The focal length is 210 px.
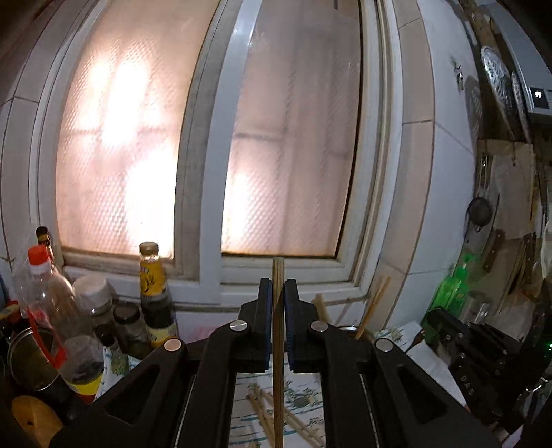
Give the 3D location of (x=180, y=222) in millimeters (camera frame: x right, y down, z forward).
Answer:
(-165, -15, 348)

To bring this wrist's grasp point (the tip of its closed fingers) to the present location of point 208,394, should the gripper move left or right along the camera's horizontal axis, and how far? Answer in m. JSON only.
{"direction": "left", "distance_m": 0.018}

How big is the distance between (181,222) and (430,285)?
1.947 feet

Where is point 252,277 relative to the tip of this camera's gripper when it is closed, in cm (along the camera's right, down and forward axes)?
(-5.0, 7.2, 33.5)

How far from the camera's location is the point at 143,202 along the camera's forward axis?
0.336 meters

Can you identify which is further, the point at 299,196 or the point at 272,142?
the point at 299,196

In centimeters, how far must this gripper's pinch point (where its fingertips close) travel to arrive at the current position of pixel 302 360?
6.6

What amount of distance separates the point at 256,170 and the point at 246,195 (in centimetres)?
5.6

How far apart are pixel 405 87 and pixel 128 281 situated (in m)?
0.749

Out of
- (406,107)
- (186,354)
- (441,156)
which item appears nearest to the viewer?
(186,354)

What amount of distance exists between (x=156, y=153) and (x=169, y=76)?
152 mm

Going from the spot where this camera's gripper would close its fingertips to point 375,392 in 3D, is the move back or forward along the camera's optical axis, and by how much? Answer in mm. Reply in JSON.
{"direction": "back", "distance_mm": 80}

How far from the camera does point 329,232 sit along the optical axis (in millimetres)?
519

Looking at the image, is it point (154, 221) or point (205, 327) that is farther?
point (205, 327)

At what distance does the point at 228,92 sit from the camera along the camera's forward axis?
28.5 cm

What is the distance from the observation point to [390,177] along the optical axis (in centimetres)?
42.2

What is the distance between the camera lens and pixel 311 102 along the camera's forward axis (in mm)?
414

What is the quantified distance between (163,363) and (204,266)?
1.040 feet

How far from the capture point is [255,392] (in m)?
0.296

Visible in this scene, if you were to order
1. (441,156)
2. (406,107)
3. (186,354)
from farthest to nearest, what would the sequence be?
(406,107) → (441,156) → (186,354)

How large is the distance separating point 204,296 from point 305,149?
0.374 metres

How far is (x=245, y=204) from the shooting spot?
1.464 feet

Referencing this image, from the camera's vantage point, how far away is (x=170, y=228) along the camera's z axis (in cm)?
36.5

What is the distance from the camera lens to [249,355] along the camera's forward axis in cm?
6.7

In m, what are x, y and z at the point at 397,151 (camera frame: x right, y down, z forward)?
(0.284, -0.182, 0.406)

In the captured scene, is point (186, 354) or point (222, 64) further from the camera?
point (222, 64)

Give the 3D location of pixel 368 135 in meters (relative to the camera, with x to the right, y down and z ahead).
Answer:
(0.228, -0.229, 0.442)
